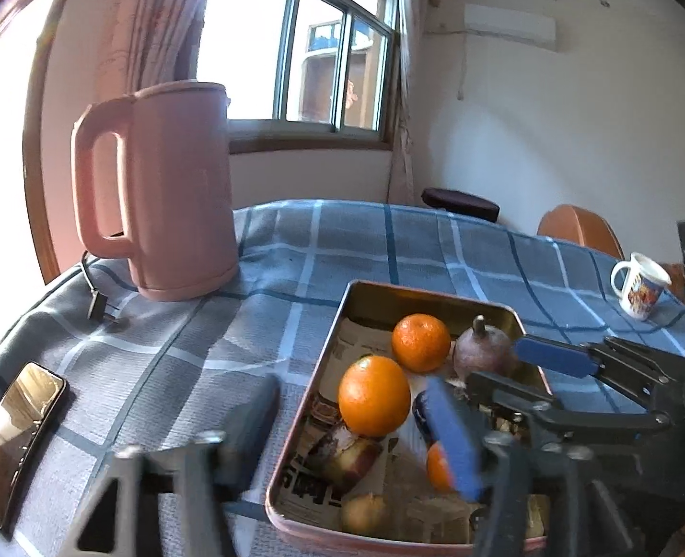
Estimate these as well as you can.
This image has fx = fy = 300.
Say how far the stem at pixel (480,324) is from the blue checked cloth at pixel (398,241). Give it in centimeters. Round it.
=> 23 cm
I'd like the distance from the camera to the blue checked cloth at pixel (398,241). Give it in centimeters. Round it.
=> 40 cm
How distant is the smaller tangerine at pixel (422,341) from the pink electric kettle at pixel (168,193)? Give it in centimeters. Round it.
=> 27 cm
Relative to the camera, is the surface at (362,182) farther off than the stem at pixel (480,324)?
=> yep
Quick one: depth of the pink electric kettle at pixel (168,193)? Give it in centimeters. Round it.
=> 24 cm
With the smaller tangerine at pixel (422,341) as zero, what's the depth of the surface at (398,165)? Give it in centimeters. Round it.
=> 215 cm
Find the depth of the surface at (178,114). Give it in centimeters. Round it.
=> 22 cm
